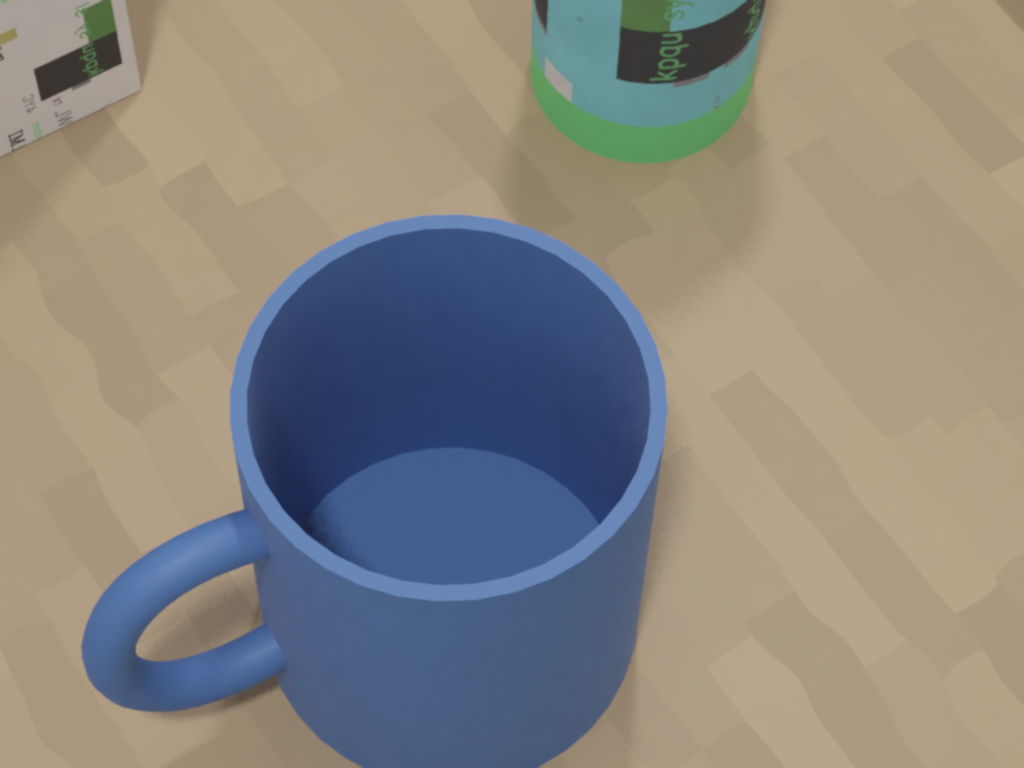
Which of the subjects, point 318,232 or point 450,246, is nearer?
point 450,246

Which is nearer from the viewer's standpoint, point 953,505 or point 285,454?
point 285,454

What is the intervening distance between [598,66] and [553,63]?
0.054 feet

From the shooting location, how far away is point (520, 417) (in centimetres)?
55.4

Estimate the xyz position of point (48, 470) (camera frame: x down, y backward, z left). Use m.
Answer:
(0.018, -0.573, 0.099)

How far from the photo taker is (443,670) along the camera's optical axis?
0.486m

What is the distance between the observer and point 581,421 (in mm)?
537

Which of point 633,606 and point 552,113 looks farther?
point 552,113

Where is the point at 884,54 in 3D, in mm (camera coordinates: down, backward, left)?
(-77, -628, -87)

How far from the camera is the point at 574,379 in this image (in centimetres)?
52.6

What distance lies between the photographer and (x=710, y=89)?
59.3 centimetres

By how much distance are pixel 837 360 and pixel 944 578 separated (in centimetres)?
5.6

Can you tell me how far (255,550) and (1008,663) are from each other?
0.169 meters

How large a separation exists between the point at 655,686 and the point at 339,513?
76mm

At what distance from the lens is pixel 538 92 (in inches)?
24.26

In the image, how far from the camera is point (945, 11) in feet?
2.080

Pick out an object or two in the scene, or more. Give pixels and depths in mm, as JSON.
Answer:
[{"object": "mug", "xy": [426, 472], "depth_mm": 570}]

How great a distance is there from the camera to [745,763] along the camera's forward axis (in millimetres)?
544
